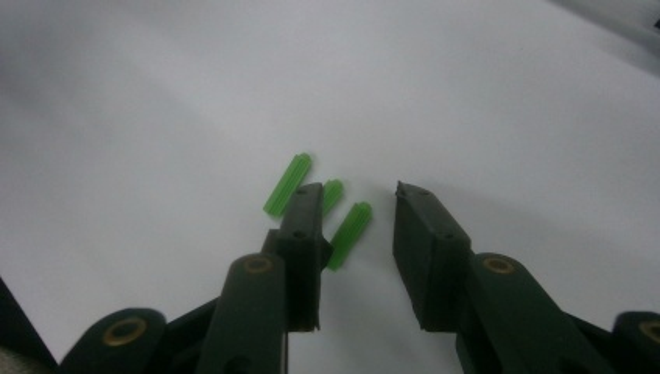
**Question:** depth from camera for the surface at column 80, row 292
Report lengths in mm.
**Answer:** 143

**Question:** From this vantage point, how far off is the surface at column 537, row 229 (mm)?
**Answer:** 105

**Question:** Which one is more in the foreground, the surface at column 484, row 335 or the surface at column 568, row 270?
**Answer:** surface at column 484, row 335

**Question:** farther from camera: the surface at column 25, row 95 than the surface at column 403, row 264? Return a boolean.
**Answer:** true

